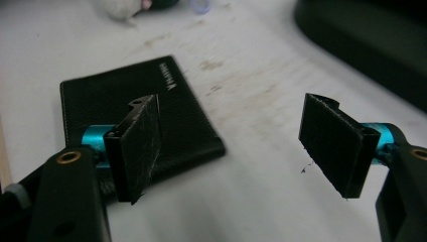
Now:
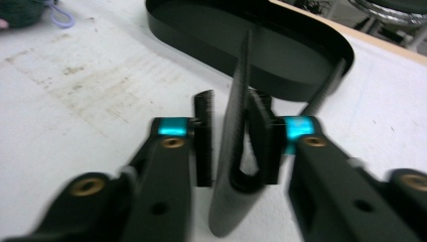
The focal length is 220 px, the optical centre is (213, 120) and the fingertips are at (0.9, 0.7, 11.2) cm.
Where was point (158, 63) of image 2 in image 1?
[312, 72]
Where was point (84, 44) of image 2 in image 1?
[220, 35]
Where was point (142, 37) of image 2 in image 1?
[287, 34]
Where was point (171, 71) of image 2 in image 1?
[330, 85]
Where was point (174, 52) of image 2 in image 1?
[332, 60]
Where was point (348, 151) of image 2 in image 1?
out of view
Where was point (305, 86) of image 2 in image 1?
out of view
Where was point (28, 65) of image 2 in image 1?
[165, 52]
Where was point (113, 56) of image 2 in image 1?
[254, 55]
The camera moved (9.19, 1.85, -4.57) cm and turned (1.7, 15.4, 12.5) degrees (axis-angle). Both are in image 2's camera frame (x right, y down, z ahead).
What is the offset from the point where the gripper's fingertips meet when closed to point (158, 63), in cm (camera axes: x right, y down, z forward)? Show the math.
In image 1: (312, 72)
Lens distortion: small
Corrected for the turn = (312, 72) rotated by (-1.7, -15.4, -12.5) degrees = (236, 69)
Shift in x = 236 - 158 = 78 px
Pixels from centre = 236 - 213 = 23 px
Depth = (focal length * move right - pixels from centre * move ahead) / shift = (220 * 9.19 - 23 * (-4.57)) / 78 = (2021.8 - (-105.11)) / 78 = 2126.91 / 78 = 27.3 cm
Right of the camera ≈ -6.8 cm
Down from the camera ≈ -7.2 cm
Offset = (right, down, depth) - fingertips = (-6.8, -7.2, 27.3) - (0.9, 0.7, 11.2) = (-7.7, -7.9, 16.1) cm
Would closing now pinch that exact spot? no
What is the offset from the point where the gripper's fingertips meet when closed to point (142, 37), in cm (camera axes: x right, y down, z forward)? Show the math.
In image 1: (287, 34)
Lens distortion: small
Corrected for the turn = (287, 34) rotated by (-1.7, -15.4, -12.5) degrees = (207, 38)
Shift in x = 207 - 142 = 65 px
Pixels from centre = 207 - 213 = -6 px
Depth = (focal length * move right - pixels from centre * move ahead) / shift = (220 * 9.19 - (-6) * (-4.57)) / 65 = (2021.8 - 27.42) / 65 = 1994.38 / 65 = 30.7 cm
Right of the camera = (x - centre x) * depth / focal length = (142 - 213) * 30.7 / 220 = -9.9 cm
Down from the camera = (y - centre y) * depth / focal length = (37 - 120) * 30.7 / 220 = -11.6 cm
Offset = (right, down, depth) - fingertips = (-9.9, -11.6, 30.7) - (0.9, 0.7, 11.2) = (-10.8, -12.3, 19.5) cm
Would closing now pinch that exact spot? no
